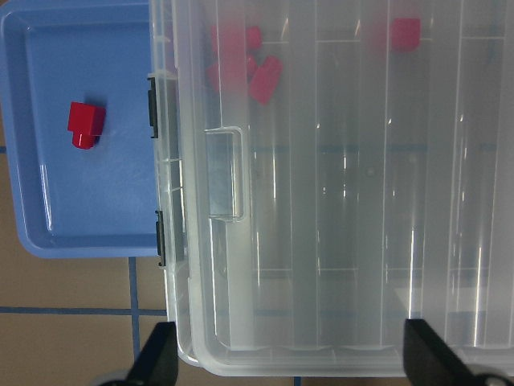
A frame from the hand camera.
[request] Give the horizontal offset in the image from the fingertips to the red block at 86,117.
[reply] Left by 235 millimetres
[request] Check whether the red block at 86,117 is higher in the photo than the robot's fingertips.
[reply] Yes
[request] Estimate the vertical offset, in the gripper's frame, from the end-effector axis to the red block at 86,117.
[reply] Up by 120 millimetres
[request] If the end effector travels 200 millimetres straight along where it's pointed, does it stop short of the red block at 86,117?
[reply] Yes
